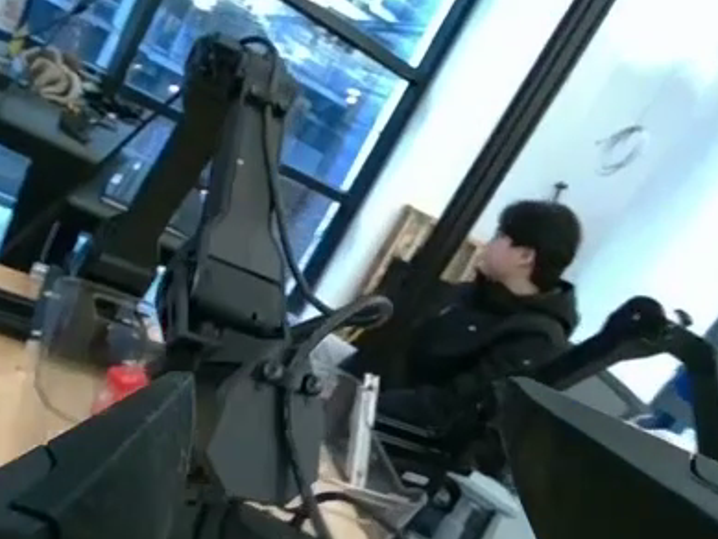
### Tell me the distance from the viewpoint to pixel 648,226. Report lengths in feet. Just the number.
11.3

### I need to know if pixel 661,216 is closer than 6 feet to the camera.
no

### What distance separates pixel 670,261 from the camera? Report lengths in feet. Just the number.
11.3

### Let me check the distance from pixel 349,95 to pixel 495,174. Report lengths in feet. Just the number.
9.6

